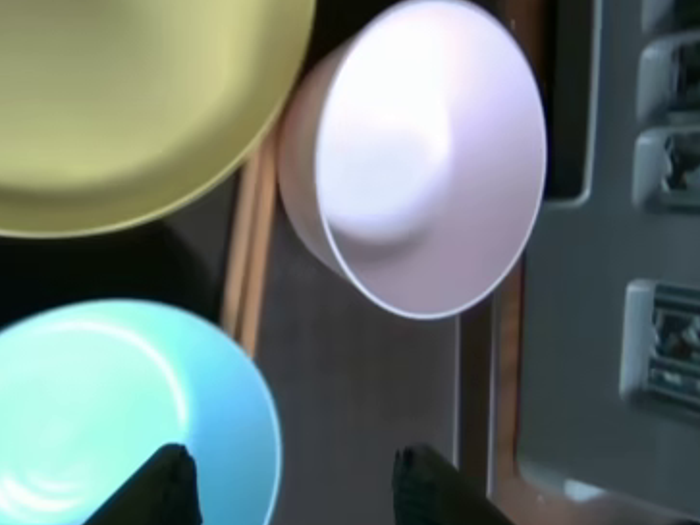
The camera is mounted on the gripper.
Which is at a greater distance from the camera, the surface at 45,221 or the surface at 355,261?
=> the surface at 355,261
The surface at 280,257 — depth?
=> 25.7 cm
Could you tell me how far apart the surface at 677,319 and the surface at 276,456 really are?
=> 20.2 cm
